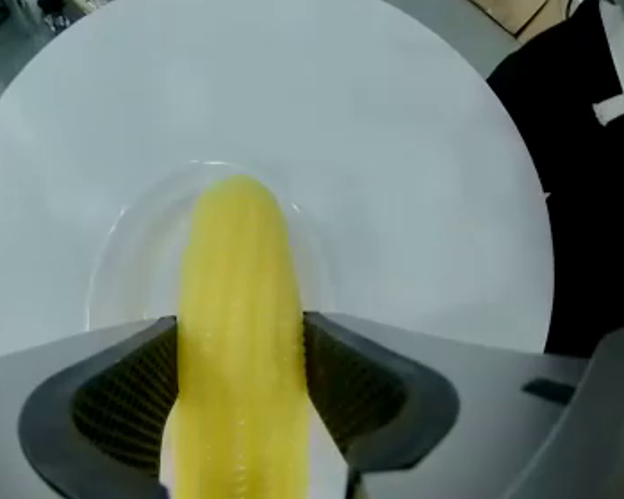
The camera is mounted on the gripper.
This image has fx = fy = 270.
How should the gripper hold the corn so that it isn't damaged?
Gently but firmly, by its sides
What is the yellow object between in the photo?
The two gripper fingers
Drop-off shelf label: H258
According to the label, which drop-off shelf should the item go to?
The item should go to shelf H258.
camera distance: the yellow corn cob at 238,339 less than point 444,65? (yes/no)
yes
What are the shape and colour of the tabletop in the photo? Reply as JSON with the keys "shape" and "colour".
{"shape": "round", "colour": "white"}
